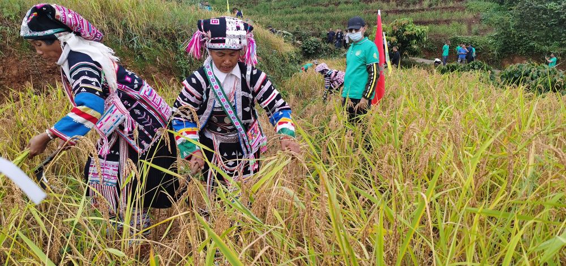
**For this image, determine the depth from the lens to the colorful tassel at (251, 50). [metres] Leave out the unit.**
2.37

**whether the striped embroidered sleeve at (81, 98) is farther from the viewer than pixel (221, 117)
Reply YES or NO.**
NO

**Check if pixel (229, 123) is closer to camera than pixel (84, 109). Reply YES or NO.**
NO

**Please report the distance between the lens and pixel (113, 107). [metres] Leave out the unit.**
2.18

